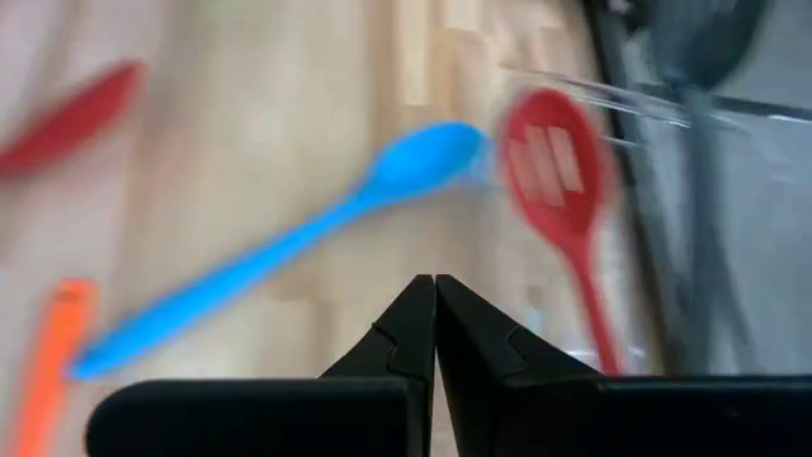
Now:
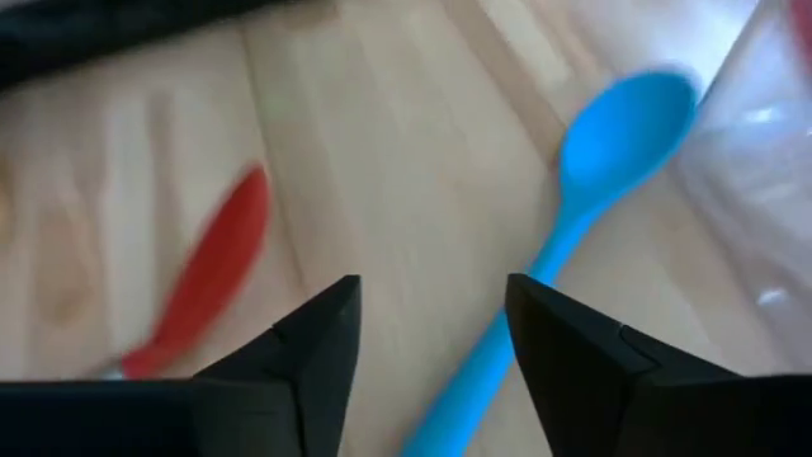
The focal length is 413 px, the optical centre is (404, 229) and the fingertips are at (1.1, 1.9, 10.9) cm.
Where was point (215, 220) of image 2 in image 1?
[87, 91]
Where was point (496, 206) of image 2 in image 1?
[318, 168]
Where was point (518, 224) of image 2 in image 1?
[326, 184]
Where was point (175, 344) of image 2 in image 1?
[18, 166]
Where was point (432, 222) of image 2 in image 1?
[265, 161]
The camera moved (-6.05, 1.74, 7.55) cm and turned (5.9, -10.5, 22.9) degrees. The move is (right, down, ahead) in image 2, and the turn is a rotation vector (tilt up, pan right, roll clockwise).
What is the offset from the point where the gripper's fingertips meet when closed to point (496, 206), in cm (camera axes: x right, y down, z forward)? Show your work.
Same point in image 1: (318, 168)
Lens distortion: small
With the camera's turn undone = (318, 168) rotated by (-5.9, 10.5, -22.9) degrees = (385, 233)
Shift in x = 385 − 496 = -111 px
Pixels from centre = 385 − 404 = -19 px
Depth = (focal length × move right − pixels from centre × move ahead) ÷ shift = (413 × (-6.05) − (-19) × 7.55) ÷ (-111) = (-2498.65 − (-143.45)) ÷ (-111) = -2355.2 ÷ (-111) = 21.2 cm
Right of the camera = (x − centre x) × depth ÷ focal length = (496 − 404) × 21.2 ÷ 413 = 4.7 cm
Down from the camera = (y − centre y) × depth ÷ focal length = (206 − 229) × 21.2 ÷ 413 = -1.2 cm
From the fingertips = (right, down, depth) − fingertips = (4.7, -1.2, 21.2) − (1.1, 1.9, 10.9) = (3.6, -3.1, 10.3) cm
Between the fingers? no
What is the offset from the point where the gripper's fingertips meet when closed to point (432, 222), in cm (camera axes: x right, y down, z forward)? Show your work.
Same point in image 1: (265, 161)
Lens distortion: small
With the camera's turn undone = (265, 161) rotated by (-5.9, 10.5, -22.9) degrees = (338, 247)
Shift in x = 338 − 432 = -94 px
Pixels from centre = 338 − 404 = -66 px
Depth = (focal length × move right − pixels from centre × move ahead) ÷ shift = (413 × (-6.05) − (-66) × 7.55) ÷ (-94) = (-2498.65 − (-498.3)) ÷ (-94) = -2000.35 ÷ (-94) = 21.3 cm
Right of the camera = (x − centre x) × depth ÷ focal length = (432 − 404) × 21.3 ÷ 413 = 1.4 cm
Down from the camera = (y − centre y) × depth ÷ focal length = (222 − 229) × 21.3 ÷ 413 = -0.4 cm
From the fingertips = (right, down, depth) − fingertips = (1.4, -0.4, 21.3) − (1.1, 1.9, 10.9) = (0.3, -2.3, 10.4) cm
Between the fingers? no
